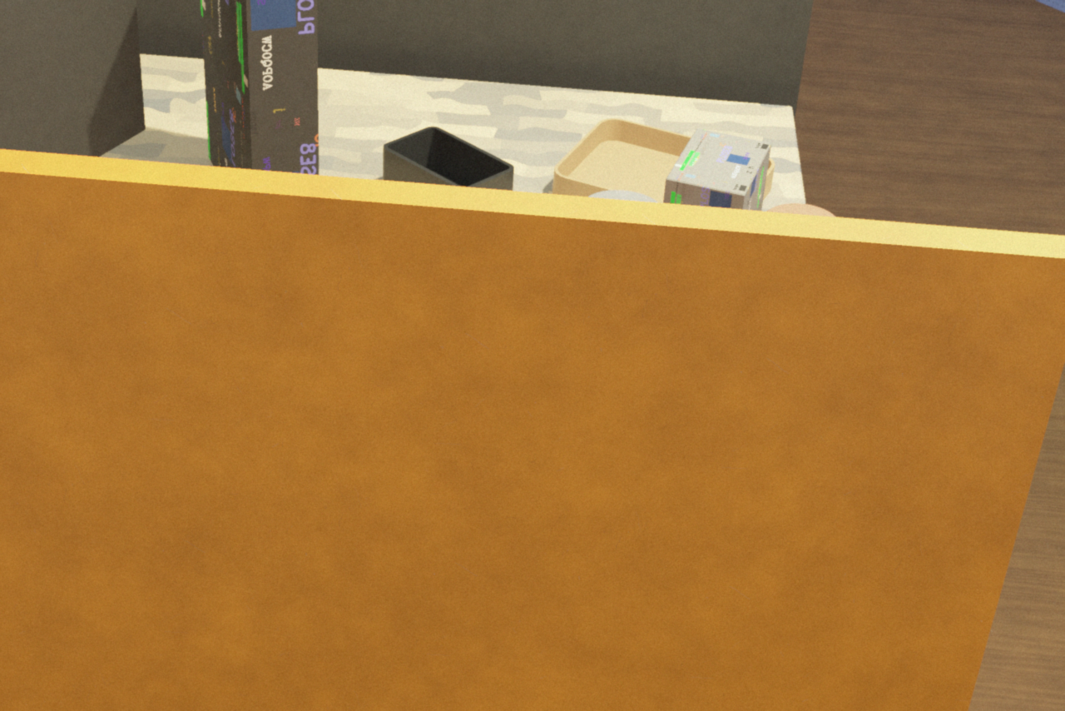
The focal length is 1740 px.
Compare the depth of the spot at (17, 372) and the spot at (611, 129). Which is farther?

the spot at (611, 129)

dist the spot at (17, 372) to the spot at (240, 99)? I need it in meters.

0.67 m

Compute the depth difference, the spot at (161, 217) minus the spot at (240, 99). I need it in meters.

-0.68 m

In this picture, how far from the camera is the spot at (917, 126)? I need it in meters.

3.87 m

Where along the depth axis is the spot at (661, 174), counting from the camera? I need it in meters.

1.65 m

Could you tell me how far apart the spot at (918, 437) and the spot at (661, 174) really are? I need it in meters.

0.88 m

